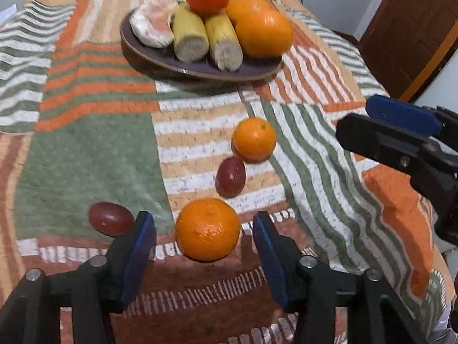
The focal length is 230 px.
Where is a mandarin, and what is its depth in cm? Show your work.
Position in the image: (206, 229)
Edges: (174, 230), (240, 230)
Size in the image = 240 − 174 = 66 px
Real size ≈ 3.7 cm
Depth = focal length × real size ÷ size in the image = 230 × 3.7 ÷ 66 = 12.9 cm
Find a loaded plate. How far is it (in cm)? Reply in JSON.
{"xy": [165, 59], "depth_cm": 20.9}
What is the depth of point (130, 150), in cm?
16.1
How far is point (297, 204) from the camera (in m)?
0.162
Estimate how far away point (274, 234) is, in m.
0.095
